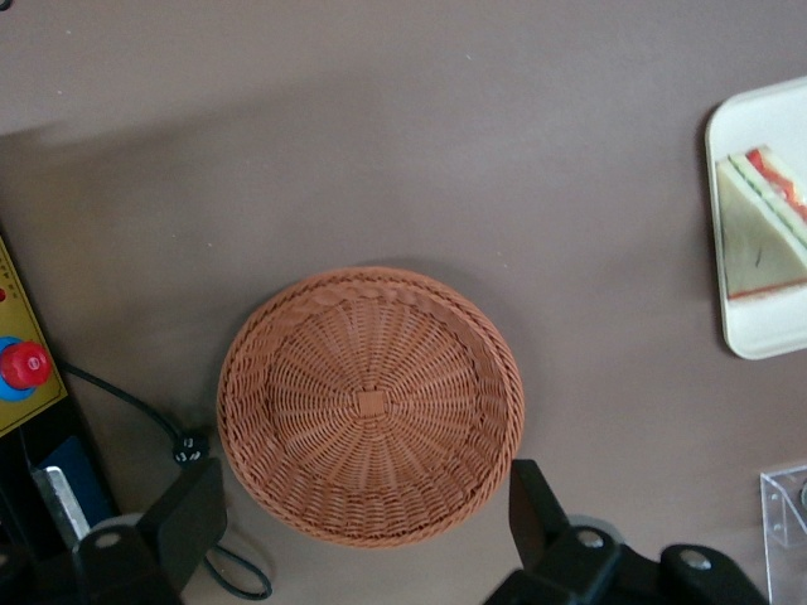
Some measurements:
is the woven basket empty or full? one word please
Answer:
empty
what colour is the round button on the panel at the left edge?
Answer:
the round button is red.
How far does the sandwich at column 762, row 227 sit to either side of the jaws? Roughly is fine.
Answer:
33 centimetres right.
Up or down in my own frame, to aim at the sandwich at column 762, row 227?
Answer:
Up.
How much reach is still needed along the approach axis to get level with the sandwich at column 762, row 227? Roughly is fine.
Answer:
28 centimetres.
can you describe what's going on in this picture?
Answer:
a round wicker basket sits on a plain grey-brown surface, with a sandwich on a white tray off to the right. on the left there's a yellow panel with a button and a black cable, and a clear plastic object is partly visible at the lower right. the dark gripper fingers reach in from the bottom, and they aren't holding anything.
